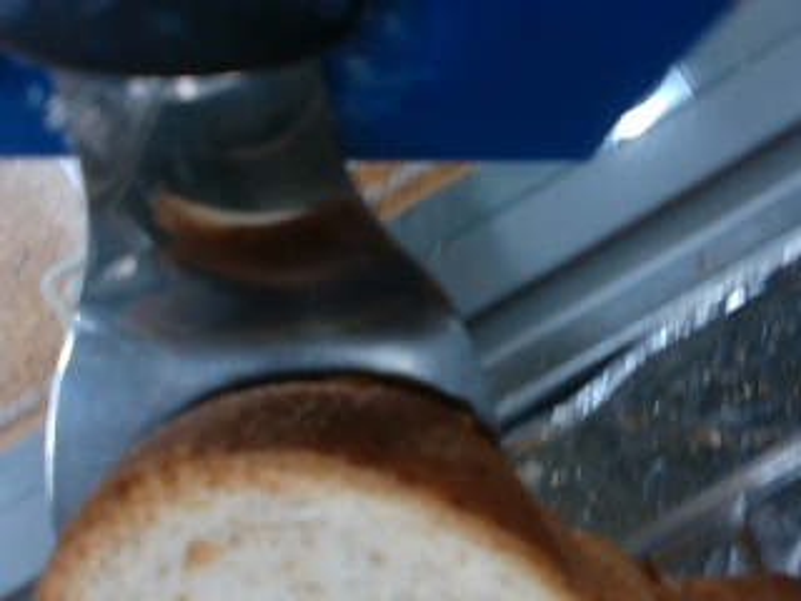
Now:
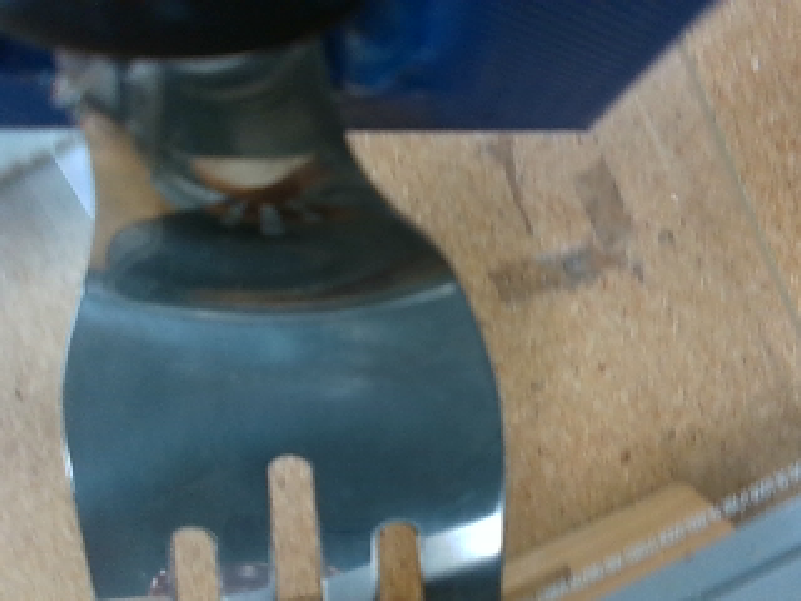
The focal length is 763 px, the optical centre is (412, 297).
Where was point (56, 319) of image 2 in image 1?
out of view
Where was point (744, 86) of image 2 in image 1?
out of view
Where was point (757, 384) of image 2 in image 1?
out of view
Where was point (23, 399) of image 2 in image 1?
out of view
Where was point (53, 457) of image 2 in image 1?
out of view
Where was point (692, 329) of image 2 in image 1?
out of view
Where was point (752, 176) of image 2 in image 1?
out of view
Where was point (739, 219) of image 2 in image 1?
out of view
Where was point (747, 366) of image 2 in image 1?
out of view
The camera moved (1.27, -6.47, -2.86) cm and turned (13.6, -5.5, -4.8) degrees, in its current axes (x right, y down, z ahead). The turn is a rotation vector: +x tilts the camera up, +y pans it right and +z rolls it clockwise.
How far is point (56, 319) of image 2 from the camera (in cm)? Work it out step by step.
Match in image 1: out of view, so can't triangulate
Depth by eye ≈ 21.6 cm
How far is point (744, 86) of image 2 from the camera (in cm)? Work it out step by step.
Match in image 1: out of view, so can't triangulate
Depth by eye ≈ 21.9 cm
